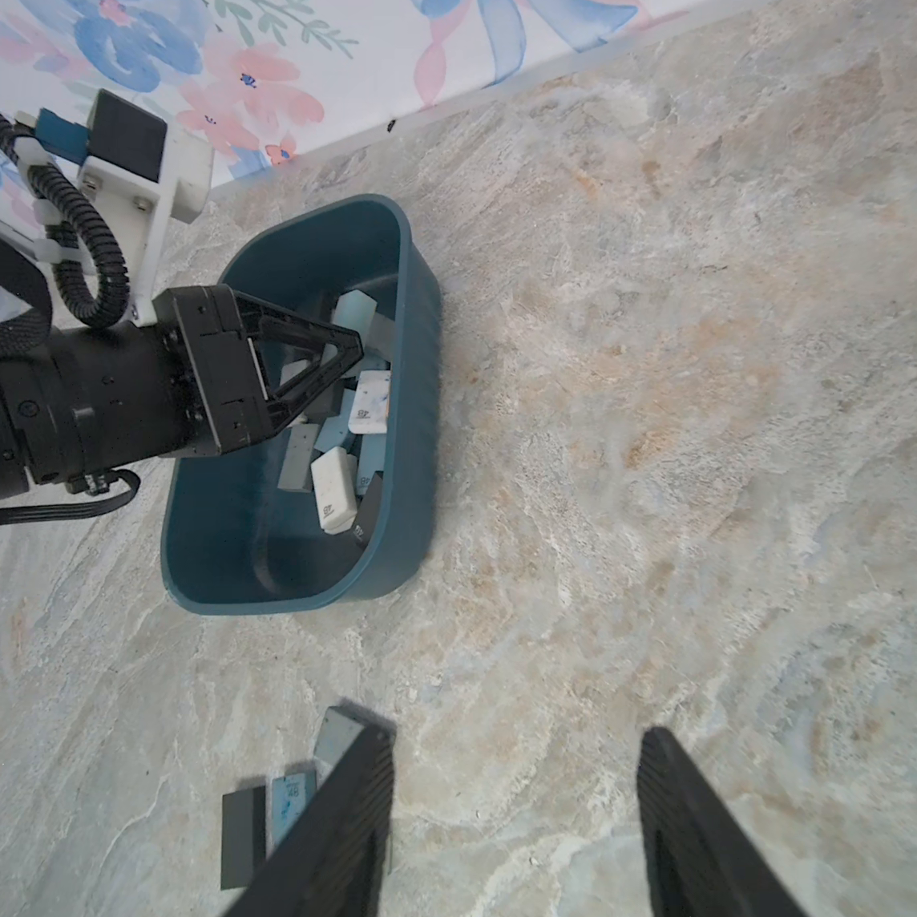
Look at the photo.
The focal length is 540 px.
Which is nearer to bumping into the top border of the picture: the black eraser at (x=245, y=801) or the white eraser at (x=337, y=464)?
the white eraser
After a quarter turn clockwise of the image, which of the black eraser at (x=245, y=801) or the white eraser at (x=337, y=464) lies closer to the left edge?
the black eraser
